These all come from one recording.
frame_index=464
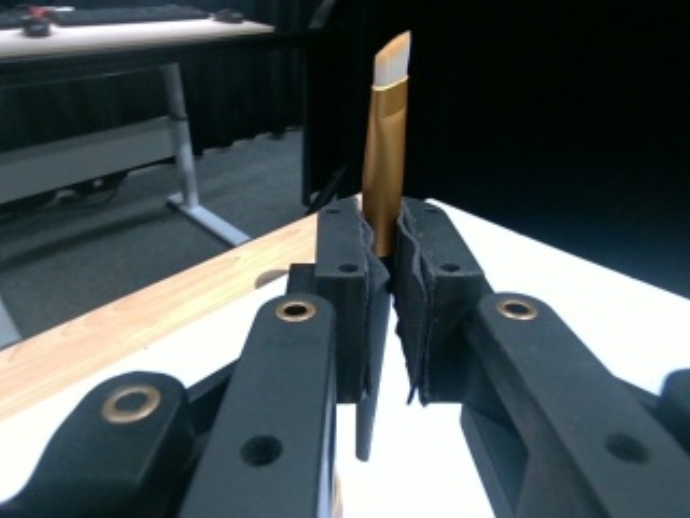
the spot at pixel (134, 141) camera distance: 1.65 m
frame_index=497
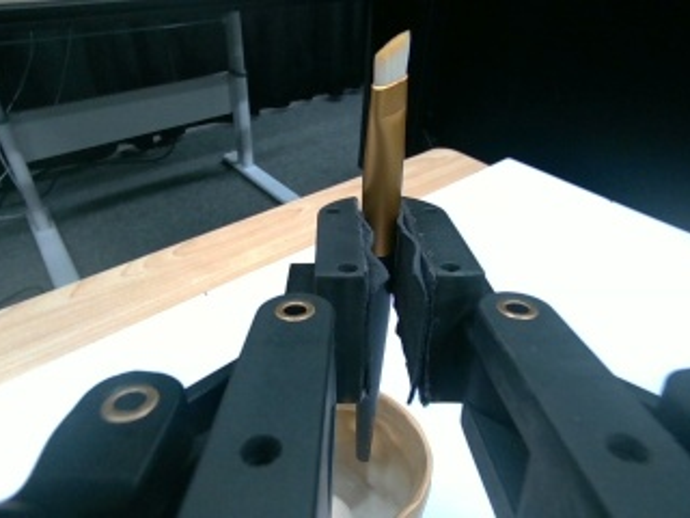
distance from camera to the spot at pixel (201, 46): 1.87 m
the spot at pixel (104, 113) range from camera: 1.49 m
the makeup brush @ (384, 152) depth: 0.11 m
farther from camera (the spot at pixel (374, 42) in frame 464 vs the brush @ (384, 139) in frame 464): the spot at pixel (374, 42) in frame 464
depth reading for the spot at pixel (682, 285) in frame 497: 0.38 m
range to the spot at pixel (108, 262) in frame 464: 1.57 m
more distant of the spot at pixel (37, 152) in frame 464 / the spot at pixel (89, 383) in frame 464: the spot at pixel (37, 152) in frame 464
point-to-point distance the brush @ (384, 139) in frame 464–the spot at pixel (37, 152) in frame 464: 1.68 m
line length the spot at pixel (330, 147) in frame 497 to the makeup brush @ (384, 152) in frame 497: 2.06 m
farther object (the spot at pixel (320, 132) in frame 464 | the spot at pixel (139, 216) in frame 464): the spot at pixel (139, 216) in frame 464
